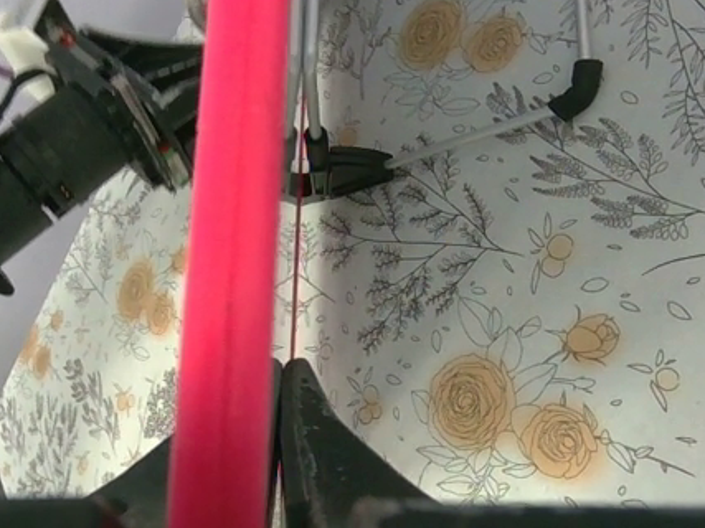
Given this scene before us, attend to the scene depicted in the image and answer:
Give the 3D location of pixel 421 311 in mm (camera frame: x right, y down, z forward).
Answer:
(30, 21, 325)

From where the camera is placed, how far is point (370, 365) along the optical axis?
13.25 inches

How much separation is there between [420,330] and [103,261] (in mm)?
306

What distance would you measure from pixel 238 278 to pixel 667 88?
10.01 inches

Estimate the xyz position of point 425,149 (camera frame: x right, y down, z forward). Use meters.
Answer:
(0.033, -0.054, 0.347)

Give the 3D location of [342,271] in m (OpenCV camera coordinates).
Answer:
(-0.006, 0.004, 0.363)

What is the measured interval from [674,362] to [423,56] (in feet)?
0.617

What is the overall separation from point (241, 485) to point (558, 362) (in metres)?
0.235

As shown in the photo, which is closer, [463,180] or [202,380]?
[202,380]

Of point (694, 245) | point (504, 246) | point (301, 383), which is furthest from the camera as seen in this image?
point (504, 246)

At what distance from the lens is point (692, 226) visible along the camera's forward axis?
0.259 meters

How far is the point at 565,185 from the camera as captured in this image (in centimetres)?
29.4

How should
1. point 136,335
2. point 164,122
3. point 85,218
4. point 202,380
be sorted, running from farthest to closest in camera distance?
point 85,218
point 136,335
point 164,122
point 202,380

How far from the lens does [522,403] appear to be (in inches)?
11.16

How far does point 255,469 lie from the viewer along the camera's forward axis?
2.43 inches

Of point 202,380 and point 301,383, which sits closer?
point 202,380

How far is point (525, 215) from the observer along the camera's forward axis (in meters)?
0.303

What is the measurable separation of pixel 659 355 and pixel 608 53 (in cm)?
12.1

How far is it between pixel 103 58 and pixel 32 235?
10.4 centimetres

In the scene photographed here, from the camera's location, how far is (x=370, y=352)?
33.8 centimetres

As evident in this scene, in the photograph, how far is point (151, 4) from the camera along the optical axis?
1.851ft

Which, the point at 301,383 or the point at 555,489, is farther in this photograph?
the point at 555,489

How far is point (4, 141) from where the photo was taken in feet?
1.154
